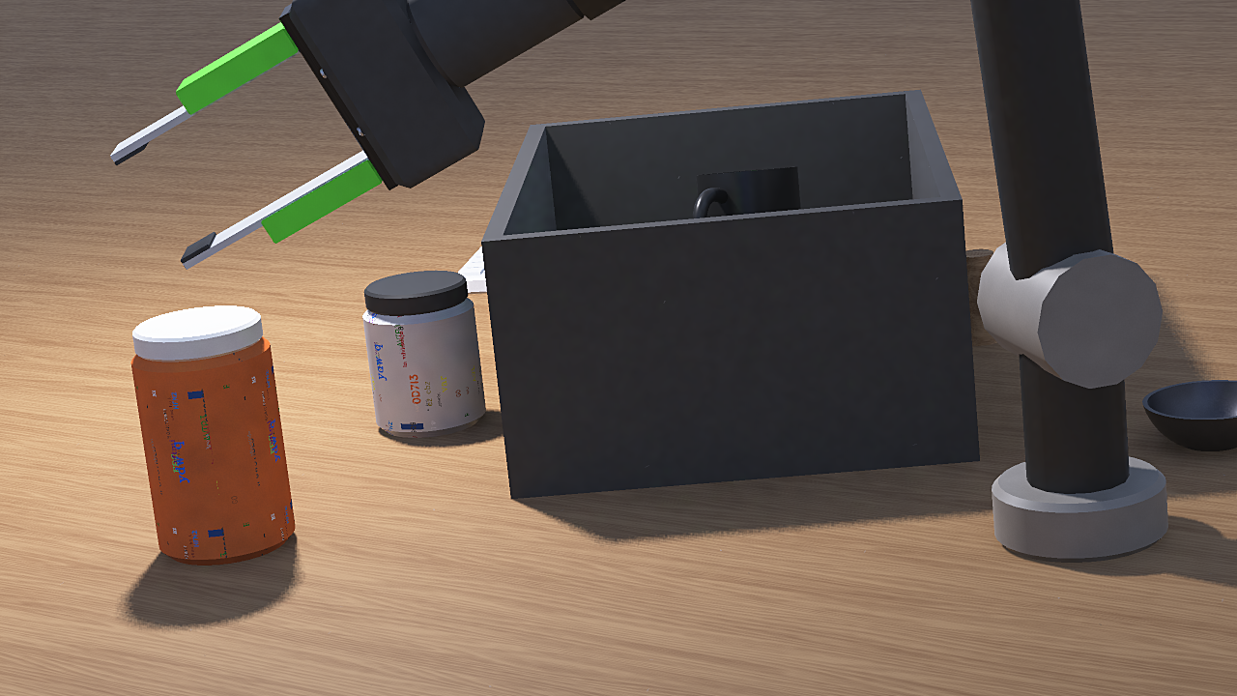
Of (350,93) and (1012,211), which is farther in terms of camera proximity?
(1012,211)

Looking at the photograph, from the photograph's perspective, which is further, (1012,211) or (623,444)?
(623,444)

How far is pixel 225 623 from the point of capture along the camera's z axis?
5.056ft

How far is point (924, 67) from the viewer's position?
10.305 ft

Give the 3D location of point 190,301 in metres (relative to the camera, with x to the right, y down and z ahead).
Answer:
(-0.376, -0.041, 2.345)

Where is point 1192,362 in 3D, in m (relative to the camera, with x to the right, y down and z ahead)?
(0.399, 0.010, 1.856)

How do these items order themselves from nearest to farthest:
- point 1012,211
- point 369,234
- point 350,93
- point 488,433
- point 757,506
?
point 350,93 < point 1012,211 < point 757,506 < point 488,433 < point 369,234

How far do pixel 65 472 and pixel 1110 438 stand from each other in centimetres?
76.2

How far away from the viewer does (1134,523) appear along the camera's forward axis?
4.897ft

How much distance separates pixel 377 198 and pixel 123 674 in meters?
1.272

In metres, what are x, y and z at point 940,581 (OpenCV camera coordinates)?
(0.180, 0.130, 1.491)

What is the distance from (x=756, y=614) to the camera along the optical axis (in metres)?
1.470

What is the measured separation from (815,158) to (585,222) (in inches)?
7.23

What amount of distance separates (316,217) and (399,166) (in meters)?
0.053

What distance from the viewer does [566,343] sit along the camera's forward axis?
1.682 m

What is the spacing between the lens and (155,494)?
1.646 meters

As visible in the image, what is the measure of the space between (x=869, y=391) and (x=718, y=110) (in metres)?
0.415

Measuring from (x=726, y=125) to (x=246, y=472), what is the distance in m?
0.565

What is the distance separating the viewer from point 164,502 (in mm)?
1638

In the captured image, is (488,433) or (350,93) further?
(488,433)

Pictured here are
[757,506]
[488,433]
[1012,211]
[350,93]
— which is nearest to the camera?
[350,93]

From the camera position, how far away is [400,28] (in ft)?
4.243

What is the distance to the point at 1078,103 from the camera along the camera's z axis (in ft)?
4.759
